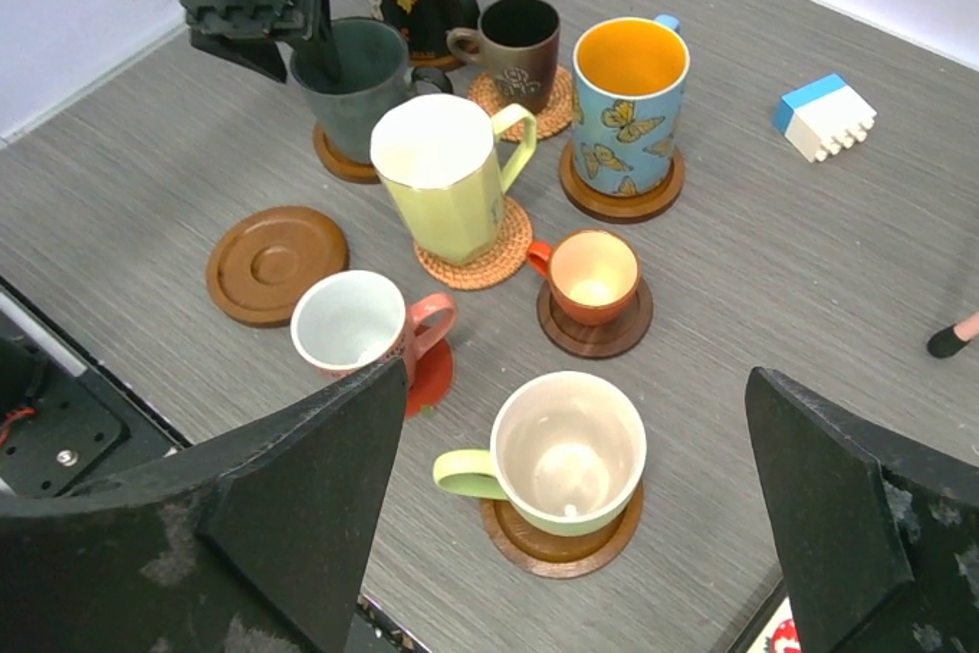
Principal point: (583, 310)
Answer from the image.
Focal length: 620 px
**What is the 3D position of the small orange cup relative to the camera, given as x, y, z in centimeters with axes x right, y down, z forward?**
(0.5, -3.1, 43.6)

